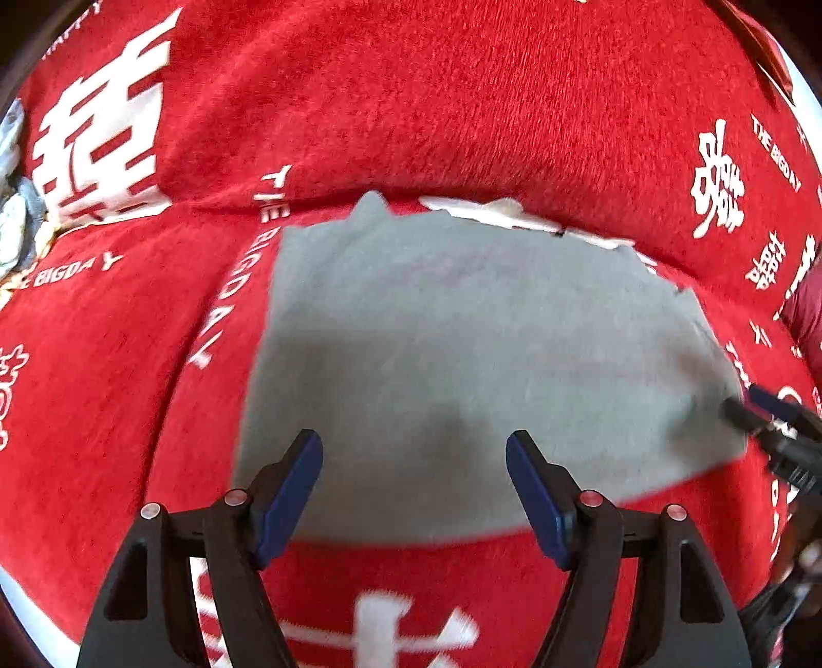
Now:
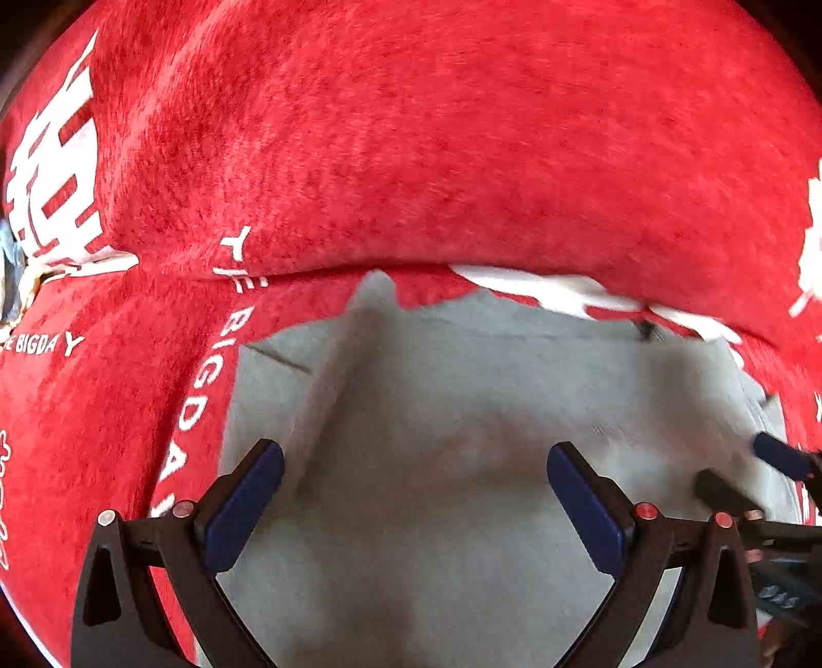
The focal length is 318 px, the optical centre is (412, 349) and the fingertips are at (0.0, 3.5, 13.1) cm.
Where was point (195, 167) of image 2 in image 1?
[251, 126]
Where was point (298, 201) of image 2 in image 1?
[330, 147]
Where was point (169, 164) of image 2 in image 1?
[232, 121]
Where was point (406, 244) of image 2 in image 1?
[394, 174]
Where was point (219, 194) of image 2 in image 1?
[265, 146]
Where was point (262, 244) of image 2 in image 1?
[301, 175]
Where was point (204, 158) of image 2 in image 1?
[259, 120]
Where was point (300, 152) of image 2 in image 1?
[333, 119]
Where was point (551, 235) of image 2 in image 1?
[480, 164]
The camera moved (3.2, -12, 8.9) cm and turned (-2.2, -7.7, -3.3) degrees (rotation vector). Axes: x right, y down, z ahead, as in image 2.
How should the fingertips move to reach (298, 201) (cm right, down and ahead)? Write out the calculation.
Match in image 1: (330, 147)
Lens distortion: too large to triangulate
Depth: about 16.3 cm
Right of the camera: about -6.7 cm
Down from the camera: about -8.6 cm
From the fingertips = (right, down, depth) - fingertips = (-6.7, -8.6, 16.3) - (0.0, 3.5, 13.1) = (-6.7, -12.1, 3.2) cm
Between the fingers? no
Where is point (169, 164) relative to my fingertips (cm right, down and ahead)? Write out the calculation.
Match in image 1: (232, 121)
Lens distortion: too large to triangulate
Depth: about 14.7 cm
Right of the camera: about -17.4 cm
Down from the camera: about -13.3 cm
From the fingertips = (right, down, depth) - fingertips = (-17.4, -13.3, 14.7) - (0.0, 3.5, 13.1) = (-17.4, -16.8, 1.6) cm
Between the fingers? no
